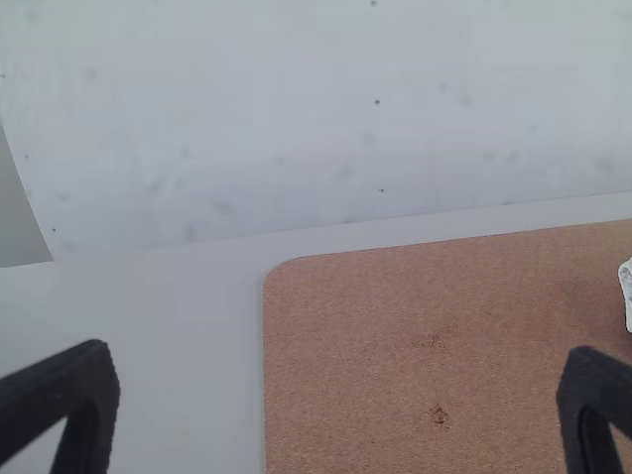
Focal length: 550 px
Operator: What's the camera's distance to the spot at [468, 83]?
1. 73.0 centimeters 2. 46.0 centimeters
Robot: 1
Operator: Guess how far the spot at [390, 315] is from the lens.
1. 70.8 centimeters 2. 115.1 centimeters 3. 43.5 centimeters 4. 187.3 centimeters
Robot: 3
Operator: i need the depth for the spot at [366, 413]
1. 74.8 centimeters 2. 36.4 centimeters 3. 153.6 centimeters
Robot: 2
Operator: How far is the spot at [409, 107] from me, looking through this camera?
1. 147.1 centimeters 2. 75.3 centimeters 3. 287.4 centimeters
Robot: 2
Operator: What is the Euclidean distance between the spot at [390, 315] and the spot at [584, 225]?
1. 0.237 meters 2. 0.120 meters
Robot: 1
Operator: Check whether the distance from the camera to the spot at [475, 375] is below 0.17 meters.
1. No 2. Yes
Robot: 1
